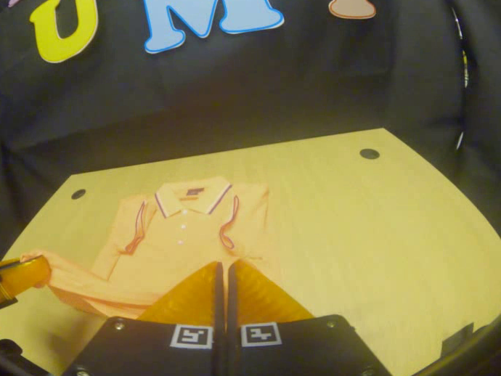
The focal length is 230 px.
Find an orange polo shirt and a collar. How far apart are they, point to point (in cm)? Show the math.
Orange polo shirt: at (188, 226), depth ≈ 42.2 cm
Collar: at (213, 186), depth ≈ 52.1 cm
Difference in the image plane ≈ 8.9 cm
Depth difference = 52.1 − 42.2 = 9.9 cm
Distance = √(difference in the image plane² + depth difference²) = √(8.9² + 9.9²) = 13.3 cm
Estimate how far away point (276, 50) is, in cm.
48.9
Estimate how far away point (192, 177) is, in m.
0.583
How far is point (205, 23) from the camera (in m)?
0.456
